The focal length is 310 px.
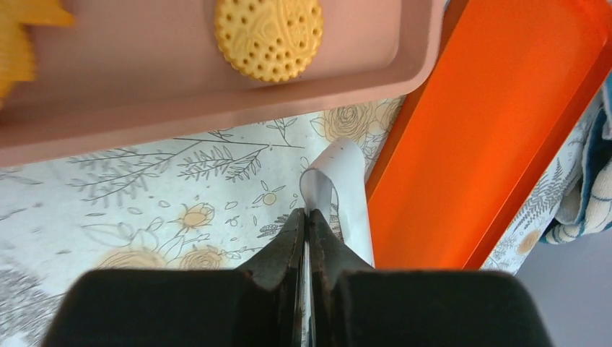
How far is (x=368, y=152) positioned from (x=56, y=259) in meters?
0.202

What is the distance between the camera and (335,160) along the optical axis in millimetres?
132

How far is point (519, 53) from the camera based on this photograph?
241 millimetres

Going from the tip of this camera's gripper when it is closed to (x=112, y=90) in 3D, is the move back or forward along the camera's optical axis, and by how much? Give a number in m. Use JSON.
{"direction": "back", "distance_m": 0.018}

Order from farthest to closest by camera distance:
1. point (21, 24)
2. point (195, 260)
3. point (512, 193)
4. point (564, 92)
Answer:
1. point (512, 193)
2. point (564, 92)
3. point (195, 260)
4. point (21, 24)

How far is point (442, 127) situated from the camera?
24.5 centimetres

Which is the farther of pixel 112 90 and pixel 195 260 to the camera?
pixel 195 260

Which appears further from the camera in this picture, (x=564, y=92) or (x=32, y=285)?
(x=564, y=92)

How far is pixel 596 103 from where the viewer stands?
308 mm

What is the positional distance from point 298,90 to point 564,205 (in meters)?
0.422

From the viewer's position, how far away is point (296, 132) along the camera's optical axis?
196mm

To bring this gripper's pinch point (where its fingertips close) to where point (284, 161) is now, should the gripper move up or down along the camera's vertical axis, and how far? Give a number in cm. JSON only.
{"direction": "up", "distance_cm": 2.8}

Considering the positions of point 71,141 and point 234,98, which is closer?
point 71,141

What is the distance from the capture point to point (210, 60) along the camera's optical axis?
141mm

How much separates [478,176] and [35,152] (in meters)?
0.322

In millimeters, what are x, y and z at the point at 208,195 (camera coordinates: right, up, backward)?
(-61, -11, -191)

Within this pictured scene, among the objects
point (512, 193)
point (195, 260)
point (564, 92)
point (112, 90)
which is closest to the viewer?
point (112, 90)

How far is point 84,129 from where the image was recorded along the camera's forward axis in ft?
0.395

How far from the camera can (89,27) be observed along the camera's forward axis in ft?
0.389

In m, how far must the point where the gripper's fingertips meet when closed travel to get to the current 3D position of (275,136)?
0.063

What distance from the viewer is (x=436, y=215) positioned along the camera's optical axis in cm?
29.8

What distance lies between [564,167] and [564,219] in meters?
0.088

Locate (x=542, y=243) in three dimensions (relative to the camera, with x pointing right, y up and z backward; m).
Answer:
(0.371, -0.105, -0.491)

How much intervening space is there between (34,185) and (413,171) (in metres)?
0.243

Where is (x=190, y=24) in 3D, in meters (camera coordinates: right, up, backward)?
(-0.050, 0.065, -0.131)

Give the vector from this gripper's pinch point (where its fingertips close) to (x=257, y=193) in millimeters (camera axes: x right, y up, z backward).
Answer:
(-33, 8, -55)

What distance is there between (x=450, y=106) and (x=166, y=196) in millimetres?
210
